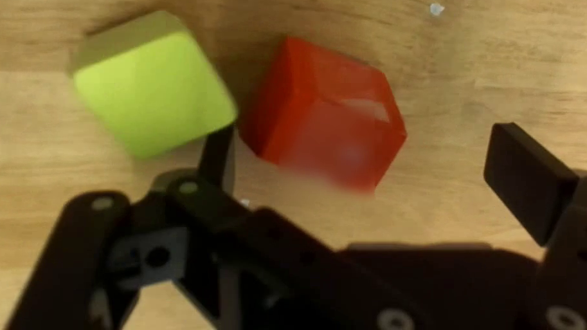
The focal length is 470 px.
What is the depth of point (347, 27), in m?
0.158
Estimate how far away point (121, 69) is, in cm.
11.6
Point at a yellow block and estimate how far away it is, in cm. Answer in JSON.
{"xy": [157, 89], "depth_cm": 12.1}
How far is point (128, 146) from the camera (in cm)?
12.6
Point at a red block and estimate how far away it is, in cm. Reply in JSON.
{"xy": [323, 114], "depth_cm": 13.3}
